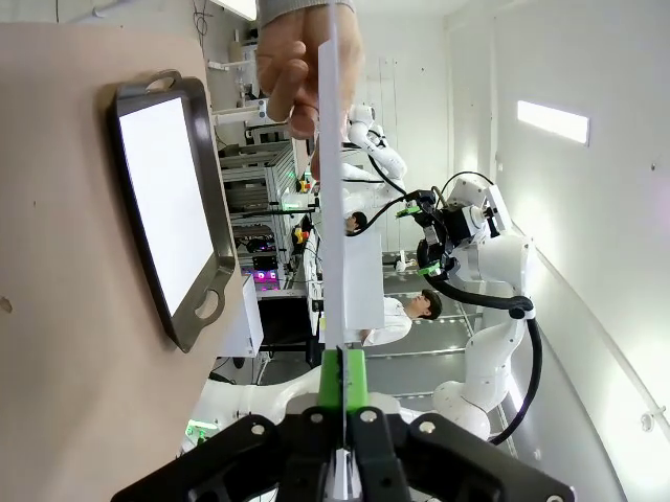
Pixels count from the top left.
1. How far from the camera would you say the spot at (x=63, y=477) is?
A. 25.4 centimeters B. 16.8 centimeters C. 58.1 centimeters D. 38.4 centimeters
A
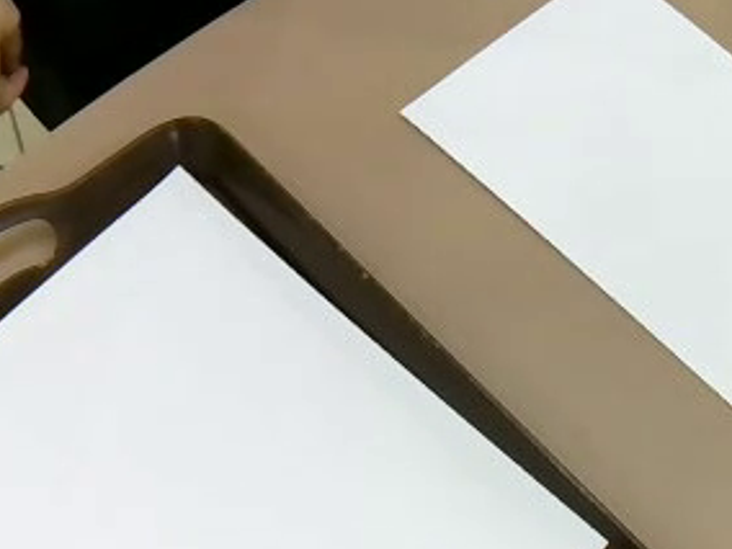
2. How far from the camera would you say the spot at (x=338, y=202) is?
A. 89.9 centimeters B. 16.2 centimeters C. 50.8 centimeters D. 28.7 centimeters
C
